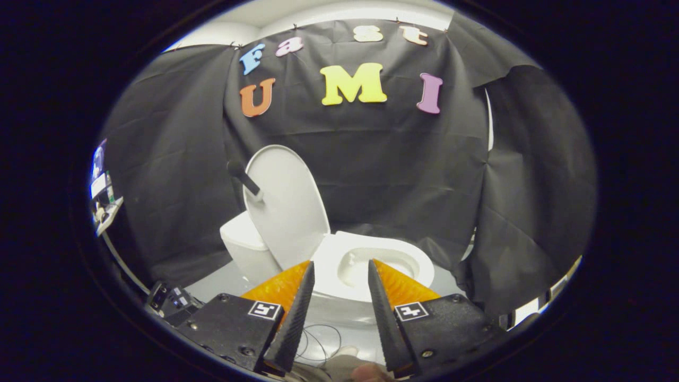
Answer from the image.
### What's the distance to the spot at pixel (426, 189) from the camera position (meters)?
1.016 m

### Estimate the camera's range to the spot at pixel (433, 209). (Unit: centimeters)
102.6 cm

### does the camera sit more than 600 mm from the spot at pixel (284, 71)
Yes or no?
Yes

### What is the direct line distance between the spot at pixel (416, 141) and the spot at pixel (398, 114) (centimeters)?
21.0 cm

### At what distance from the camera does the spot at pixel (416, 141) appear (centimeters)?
90.9 cm

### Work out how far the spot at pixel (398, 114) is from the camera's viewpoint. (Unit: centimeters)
85.2 cm

